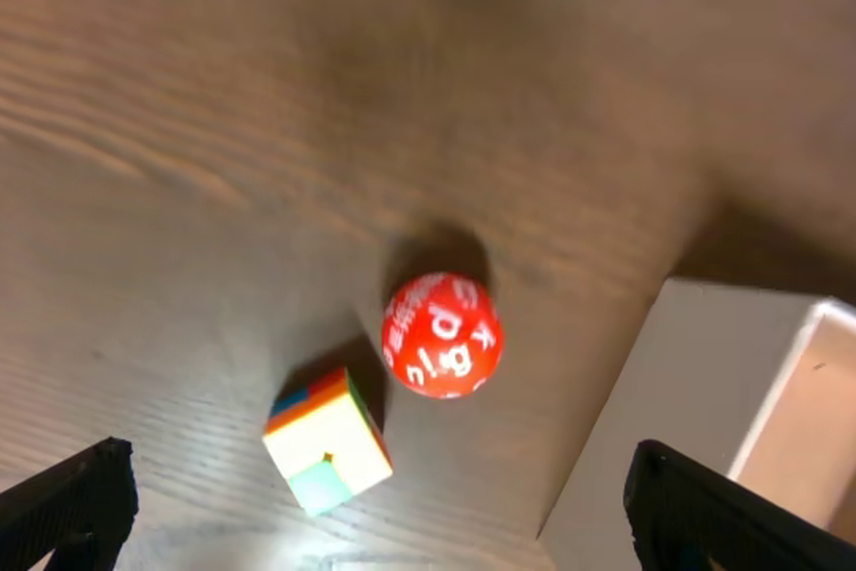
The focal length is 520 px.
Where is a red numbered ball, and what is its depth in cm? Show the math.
Pixel: (441, 332)
Opposite edges: (442, 273), (442, 398)
Size in pixels = 398 - 273 = 125 px
Real size ≈ 6.2 cm
Distance = focal length · real size / size in pixels = 520 · 6.2 / 125 = 25.8 cm
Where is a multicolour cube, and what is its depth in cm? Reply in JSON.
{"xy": [327, 441], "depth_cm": 25.6}
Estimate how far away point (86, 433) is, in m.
0.30
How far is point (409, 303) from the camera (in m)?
0.26
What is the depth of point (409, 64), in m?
0.29
